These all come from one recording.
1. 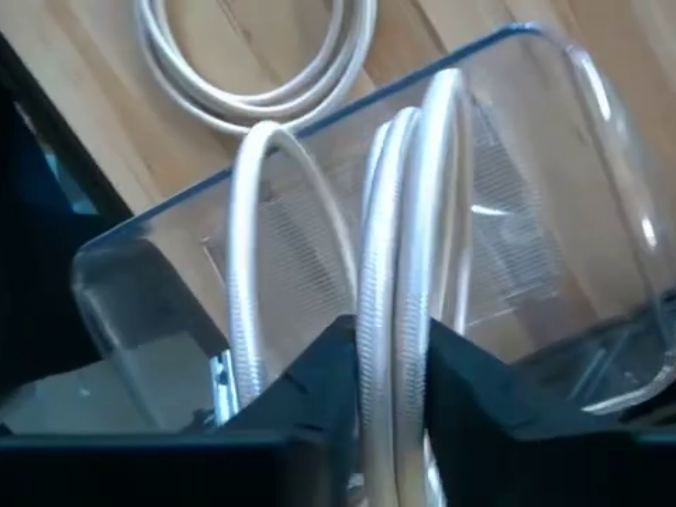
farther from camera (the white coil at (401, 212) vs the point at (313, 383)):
white coil at (401, 212)
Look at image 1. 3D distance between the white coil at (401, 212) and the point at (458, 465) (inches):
1.9
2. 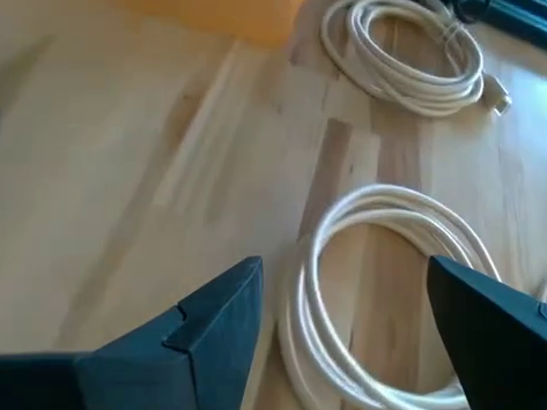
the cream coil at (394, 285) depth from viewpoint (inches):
9.1
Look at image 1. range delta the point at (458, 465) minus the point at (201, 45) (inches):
-8.1
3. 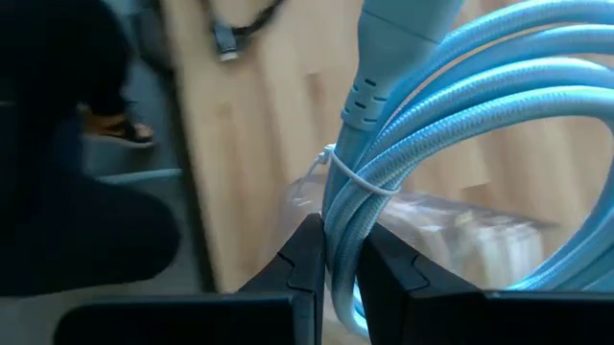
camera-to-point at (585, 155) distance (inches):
14.5
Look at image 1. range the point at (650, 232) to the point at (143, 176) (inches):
12.6
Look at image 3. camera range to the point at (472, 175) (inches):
14.1
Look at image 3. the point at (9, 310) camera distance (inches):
35.2
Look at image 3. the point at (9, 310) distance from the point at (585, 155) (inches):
54.5
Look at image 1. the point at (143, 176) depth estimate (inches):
12.4
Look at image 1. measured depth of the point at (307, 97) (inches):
10.8
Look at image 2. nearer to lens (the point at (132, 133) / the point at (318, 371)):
point at (318, 371)
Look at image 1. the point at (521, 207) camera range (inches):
10.5
